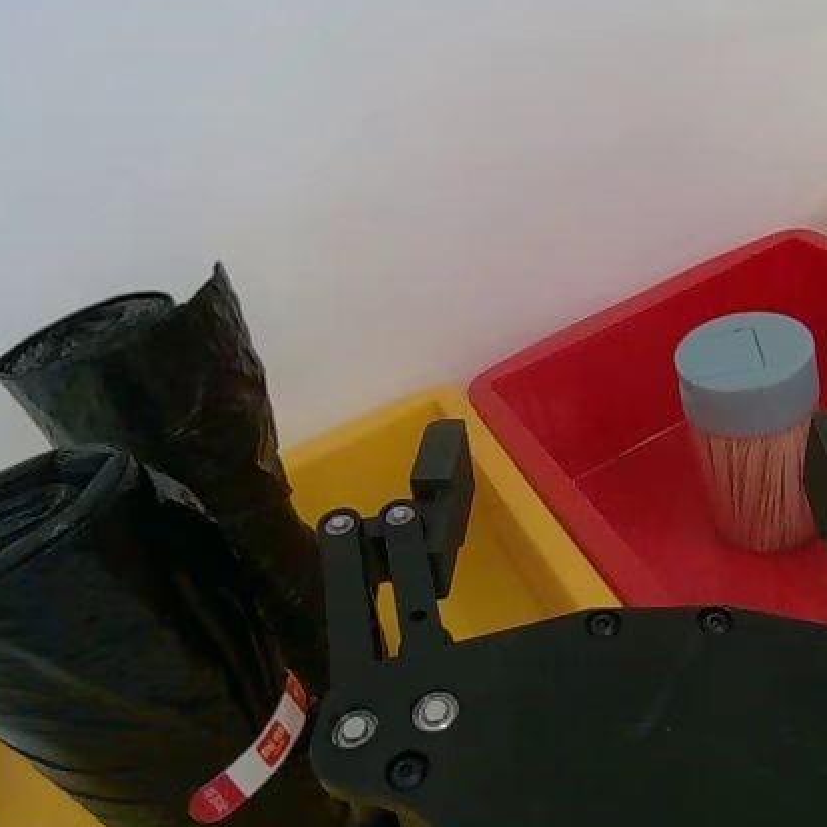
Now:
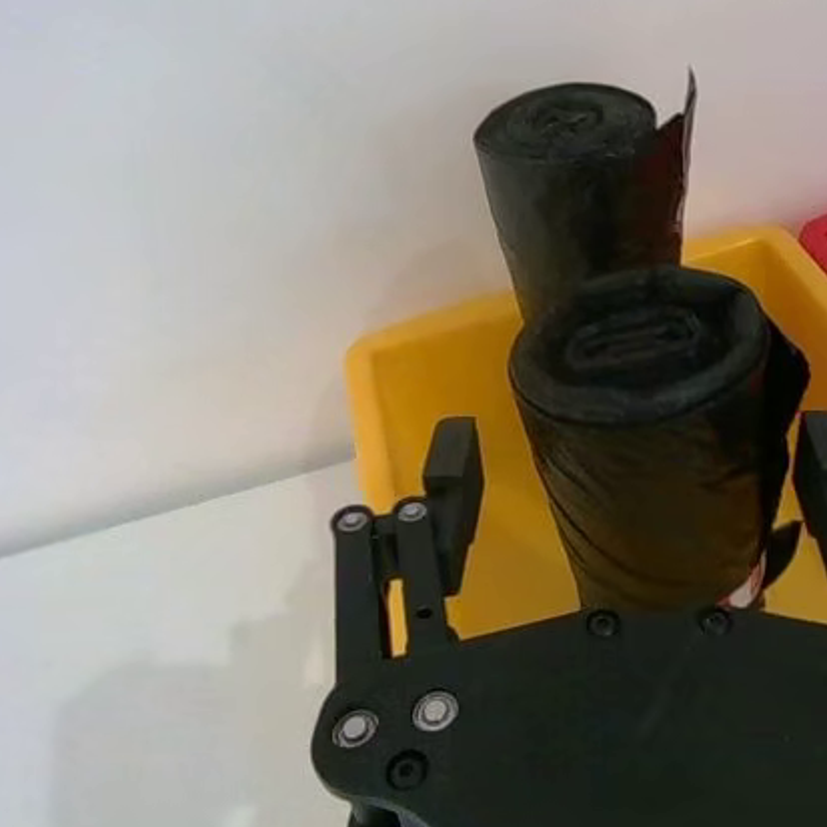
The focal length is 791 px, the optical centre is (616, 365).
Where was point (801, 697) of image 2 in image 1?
on the gripper
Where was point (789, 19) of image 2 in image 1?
[391, 201]
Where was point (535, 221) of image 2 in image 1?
[58, 429]
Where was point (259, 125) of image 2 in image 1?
out of view
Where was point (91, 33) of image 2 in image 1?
out of view
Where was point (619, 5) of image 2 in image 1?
[212, 219]
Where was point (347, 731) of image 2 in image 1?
on the gripper
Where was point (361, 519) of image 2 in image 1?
on the gripper
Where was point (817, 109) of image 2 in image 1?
[455, 273]
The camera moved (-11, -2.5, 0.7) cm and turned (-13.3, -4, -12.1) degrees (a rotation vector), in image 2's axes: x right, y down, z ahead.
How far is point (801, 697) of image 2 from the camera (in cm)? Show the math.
Match in image 1: it moves with the camera, so can't triangulate
Depth: about 10.4 cm
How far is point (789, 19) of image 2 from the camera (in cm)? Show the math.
Match in image 1: (391, 201)
Lens distortion: small
Without the rotation = (391, 201) rotated by (13.3, 4, 12.1) degrees = (495, -41)
Disparity in x = 495 - 789 = -294 px
Pixels from centre = 495 - 616 = -121 px
Depth = (focal length * move right - pixels from centre * move ahead) / disparity = (791 * (-11) - (-121) * 0.7) / (-294) = (-8701 - (-84.7)) / (-294) = -8616.3 / (-294) = 29.3 cm
